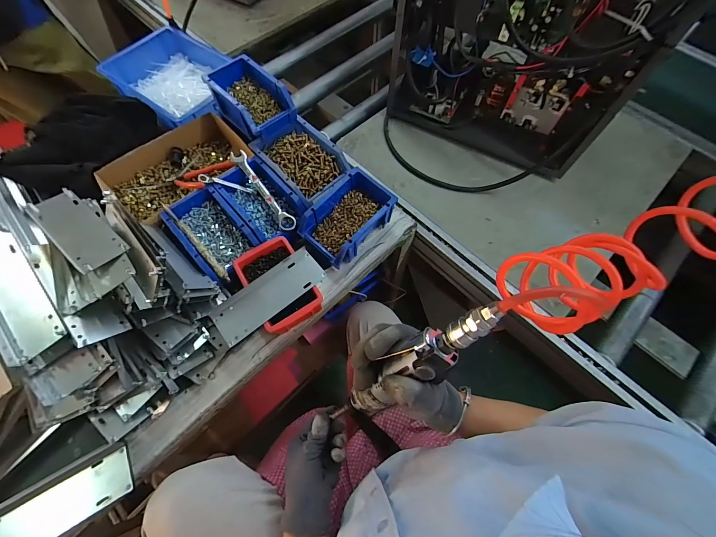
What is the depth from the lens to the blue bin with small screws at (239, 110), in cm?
61.4
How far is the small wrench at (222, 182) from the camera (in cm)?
57.6
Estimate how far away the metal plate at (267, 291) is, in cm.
49.1
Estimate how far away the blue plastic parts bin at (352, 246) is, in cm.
56.6
